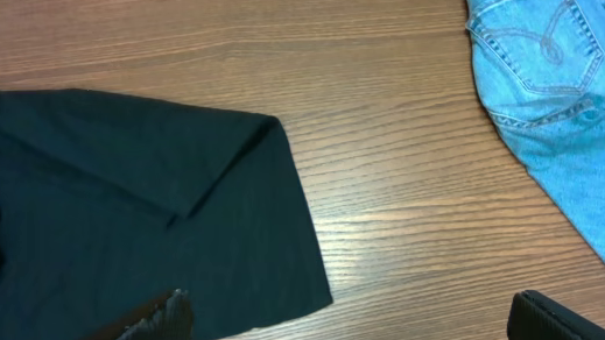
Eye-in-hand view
Q: Looking at this frame, how far are the fingertips from the black fabric at (145, 186) in inches?
A: 14.4
